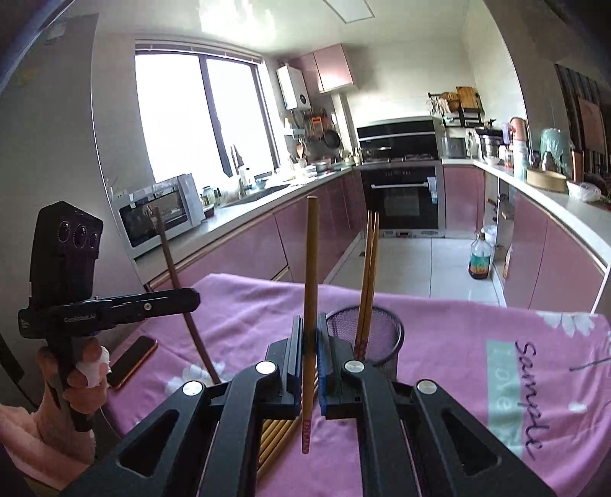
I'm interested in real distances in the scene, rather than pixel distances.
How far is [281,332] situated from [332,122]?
9.263 feet

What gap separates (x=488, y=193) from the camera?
57.74 inches

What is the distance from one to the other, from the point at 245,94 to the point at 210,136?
707 millimetres

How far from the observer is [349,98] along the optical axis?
238.6 centimetres

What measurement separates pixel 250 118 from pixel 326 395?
7.821ft

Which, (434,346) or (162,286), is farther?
(162,286)

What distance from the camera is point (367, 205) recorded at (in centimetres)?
235.4

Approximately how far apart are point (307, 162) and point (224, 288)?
2118 mm

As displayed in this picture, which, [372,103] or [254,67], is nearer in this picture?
[254,67]

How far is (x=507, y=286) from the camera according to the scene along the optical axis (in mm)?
983

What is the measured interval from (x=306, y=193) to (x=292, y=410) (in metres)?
1.487

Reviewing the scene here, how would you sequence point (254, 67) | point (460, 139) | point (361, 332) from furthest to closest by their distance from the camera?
1. point (254, 67)
2. point (460, 139)
3. point (361, 332)

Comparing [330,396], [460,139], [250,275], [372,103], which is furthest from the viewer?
[372,103]

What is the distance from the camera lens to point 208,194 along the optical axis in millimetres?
1463

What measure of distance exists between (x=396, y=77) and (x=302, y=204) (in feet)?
6.853

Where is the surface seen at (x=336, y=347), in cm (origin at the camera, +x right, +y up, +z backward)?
(1.3, -4.1, -9.1)

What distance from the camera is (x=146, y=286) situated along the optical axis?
0.603m

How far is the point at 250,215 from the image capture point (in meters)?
1.032

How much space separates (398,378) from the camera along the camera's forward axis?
0.786ft

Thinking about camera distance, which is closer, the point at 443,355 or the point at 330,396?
the point at 330,396

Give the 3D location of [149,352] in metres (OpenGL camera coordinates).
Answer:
(-0.315, -0.202, -0.359)

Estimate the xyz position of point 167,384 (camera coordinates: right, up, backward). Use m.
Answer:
(-0.227, -0.217, -0.287)

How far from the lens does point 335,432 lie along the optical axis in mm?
192
